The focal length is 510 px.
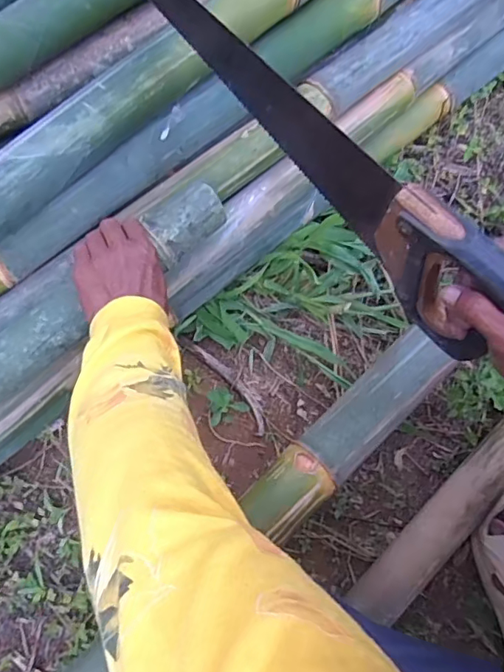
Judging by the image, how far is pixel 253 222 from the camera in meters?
0.627

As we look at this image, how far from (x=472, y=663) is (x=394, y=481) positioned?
28.8 cm

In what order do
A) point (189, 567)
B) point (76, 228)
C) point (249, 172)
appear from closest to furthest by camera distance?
point (189, 567), point (76, 228), point (249, 172)

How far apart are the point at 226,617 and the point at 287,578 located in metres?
0.031

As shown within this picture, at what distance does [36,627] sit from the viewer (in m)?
0.624

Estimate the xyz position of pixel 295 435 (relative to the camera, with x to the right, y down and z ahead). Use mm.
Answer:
(57, 130, 674)

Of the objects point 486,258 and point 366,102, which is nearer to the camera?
point 486,258

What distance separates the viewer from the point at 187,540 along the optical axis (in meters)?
0.207

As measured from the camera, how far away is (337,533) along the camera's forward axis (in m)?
0.654

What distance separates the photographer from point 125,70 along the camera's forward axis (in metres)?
0.486

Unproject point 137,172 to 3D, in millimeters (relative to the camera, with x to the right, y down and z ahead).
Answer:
(-122, -174, 545)

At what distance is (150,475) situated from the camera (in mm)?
235

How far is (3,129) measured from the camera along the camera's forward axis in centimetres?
63.2

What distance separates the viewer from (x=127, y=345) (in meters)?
0.363

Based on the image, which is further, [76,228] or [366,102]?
[366,102]

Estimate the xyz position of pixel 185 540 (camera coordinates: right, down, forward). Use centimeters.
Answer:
(-2.6, 8.2, 20.7)

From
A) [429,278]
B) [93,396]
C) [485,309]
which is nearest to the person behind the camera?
[93,396]

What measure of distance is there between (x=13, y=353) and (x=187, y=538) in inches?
13.56

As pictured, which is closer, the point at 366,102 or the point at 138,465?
the point at 138,465

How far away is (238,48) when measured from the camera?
0.418 meters

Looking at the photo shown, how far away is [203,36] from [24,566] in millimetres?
630

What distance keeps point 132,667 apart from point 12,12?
0.616 meters

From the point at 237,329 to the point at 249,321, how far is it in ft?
0.074
